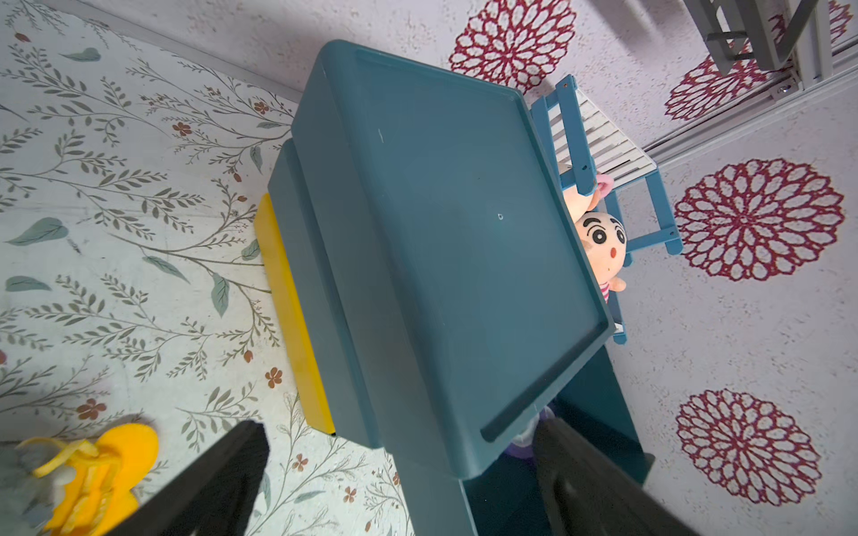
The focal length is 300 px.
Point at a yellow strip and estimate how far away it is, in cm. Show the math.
Pixel: (290, 315)
Opposite edges: (259, 205), (322, 431)
Span in the image = √((322 - 259)² + (431 - 205)²) = 235 px
Actual span ≈ 19.4 cm
Distance = focal length · actual span / span in the image = 300 · 19.4 / 235 = 24.8 cm
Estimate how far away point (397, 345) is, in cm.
14.8
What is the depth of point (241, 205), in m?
0.323
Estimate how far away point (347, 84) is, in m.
0.153
